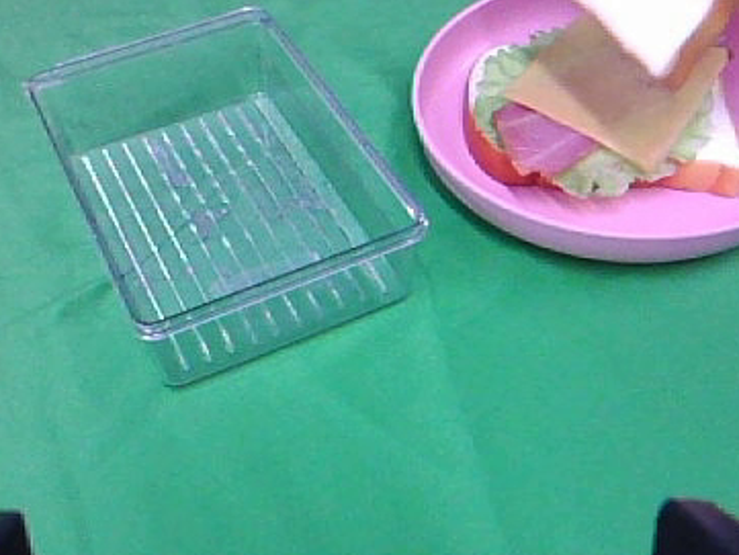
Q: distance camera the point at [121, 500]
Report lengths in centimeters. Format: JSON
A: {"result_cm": 40.2}
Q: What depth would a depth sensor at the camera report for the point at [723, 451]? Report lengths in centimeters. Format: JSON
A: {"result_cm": 41.5}
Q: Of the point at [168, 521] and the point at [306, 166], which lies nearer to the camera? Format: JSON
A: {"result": "point at [168, 521]"}
